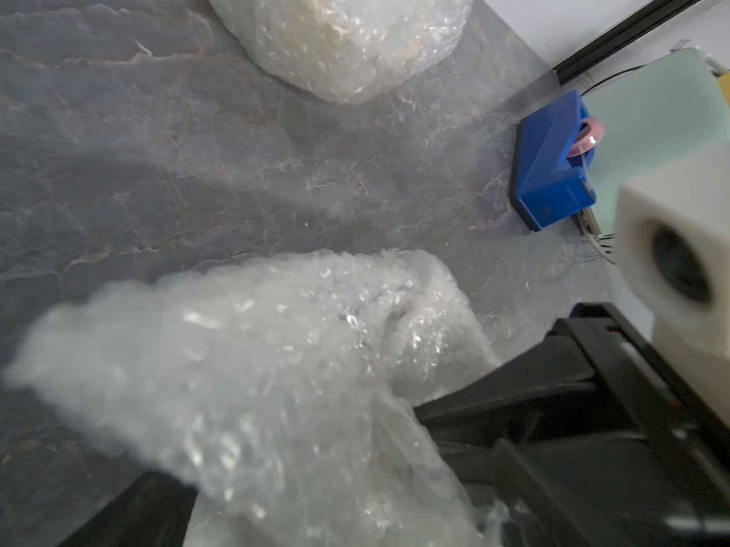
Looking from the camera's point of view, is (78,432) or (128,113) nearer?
(78,432)

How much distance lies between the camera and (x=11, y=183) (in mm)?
97

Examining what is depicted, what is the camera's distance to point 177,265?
0.413 feet

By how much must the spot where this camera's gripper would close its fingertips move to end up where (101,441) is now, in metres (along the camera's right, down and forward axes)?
(-0.085, 0.004, 0.005)

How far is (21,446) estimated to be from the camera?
0.087m

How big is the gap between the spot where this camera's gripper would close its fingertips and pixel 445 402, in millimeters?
49

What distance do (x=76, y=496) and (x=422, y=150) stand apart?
0.917 ft

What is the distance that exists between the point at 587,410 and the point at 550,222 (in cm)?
29.3

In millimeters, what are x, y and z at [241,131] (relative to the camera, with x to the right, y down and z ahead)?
(-66, -70, 157)

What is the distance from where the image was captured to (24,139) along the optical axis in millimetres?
101

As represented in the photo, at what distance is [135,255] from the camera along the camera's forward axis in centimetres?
11.7

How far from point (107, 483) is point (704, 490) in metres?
0.177

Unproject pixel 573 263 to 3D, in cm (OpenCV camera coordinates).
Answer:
(29.0, -1.3, 45.5)

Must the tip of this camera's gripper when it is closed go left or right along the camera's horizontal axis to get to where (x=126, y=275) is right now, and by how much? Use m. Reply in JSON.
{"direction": "left", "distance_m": 0.087}

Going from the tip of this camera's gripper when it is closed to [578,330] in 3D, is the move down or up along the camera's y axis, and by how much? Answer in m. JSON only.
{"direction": "up", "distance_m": 0.029}

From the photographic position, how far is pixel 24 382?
0.090m

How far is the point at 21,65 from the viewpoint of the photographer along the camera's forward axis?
0.341ft

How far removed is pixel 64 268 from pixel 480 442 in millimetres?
172

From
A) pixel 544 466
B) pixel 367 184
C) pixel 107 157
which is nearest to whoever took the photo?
pixel 544 466

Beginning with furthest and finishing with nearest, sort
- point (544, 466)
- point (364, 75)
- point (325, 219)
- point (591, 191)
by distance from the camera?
point (591, 191) → point (325, 219) → point (364, 75) → point (544, 466)

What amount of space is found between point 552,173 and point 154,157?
360mm

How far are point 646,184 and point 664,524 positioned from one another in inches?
3.08

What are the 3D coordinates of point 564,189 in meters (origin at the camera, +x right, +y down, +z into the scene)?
(0.204, -0.082, 0.335)

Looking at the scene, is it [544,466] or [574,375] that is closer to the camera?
[544,466]

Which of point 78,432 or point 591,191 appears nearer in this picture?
point 78,432

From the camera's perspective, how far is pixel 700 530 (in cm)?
8.1

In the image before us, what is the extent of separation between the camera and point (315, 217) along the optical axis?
179 mm
